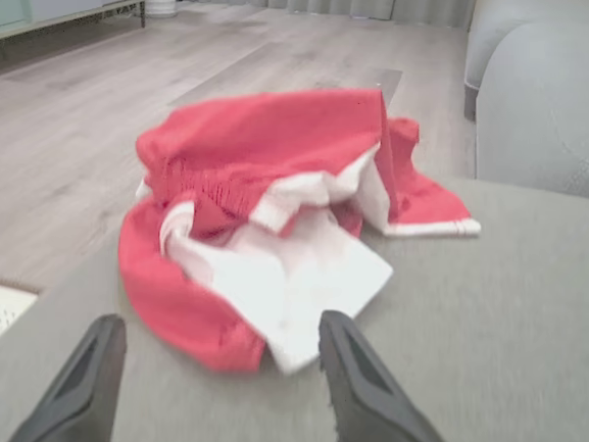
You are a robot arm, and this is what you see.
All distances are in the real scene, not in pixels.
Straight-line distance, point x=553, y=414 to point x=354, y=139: 19.7cm.
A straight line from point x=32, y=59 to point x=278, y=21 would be 172.1cm long.
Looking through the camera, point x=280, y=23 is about 339.6cm away.
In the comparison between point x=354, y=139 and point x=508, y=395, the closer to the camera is point x=508, y=395.
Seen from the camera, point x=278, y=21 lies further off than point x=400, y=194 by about 301.4cm.
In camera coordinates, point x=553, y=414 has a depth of 24.6cm.
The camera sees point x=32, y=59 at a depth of 223.7cm.
